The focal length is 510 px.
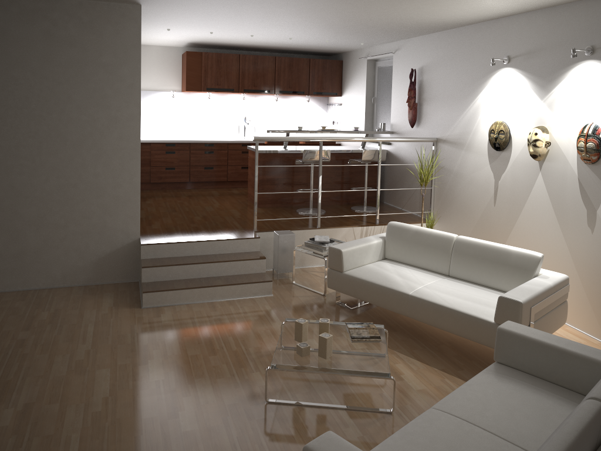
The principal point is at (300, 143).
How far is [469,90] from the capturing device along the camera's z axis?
577 centimetres

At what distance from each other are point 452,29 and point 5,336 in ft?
17.7

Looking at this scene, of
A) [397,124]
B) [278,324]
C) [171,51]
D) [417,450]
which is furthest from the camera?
[171,51]

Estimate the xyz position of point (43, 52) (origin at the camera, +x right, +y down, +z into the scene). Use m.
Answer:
(-2.43, -0.86, 4.85)

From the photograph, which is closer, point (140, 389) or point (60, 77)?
point (140, 389)

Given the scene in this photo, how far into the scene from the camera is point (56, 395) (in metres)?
3.20

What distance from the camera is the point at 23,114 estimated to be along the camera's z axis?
484 cm

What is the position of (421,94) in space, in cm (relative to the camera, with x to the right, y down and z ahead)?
(157, -64, 669)

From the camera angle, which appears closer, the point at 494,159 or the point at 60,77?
the point at 60,77

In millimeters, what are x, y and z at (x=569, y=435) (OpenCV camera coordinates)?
(917, 995, 1751)

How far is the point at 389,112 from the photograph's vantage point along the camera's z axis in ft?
25.5

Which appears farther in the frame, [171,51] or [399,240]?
[171,51]

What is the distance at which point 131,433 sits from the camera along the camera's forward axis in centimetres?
285

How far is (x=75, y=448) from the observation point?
272 cm

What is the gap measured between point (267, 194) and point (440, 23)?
3.15 m

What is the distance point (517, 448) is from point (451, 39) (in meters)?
4.71

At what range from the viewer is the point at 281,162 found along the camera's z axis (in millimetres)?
7052

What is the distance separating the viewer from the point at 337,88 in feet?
29.7

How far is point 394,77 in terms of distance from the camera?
24.2 ft

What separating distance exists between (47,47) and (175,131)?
4.03 meters

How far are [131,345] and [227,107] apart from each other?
5637 millimetres

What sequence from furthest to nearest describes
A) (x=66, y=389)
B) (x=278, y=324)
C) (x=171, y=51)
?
(x=171, y=51), (x=278, y=324), (x=66, y=389)

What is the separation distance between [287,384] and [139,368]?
1.04 metres
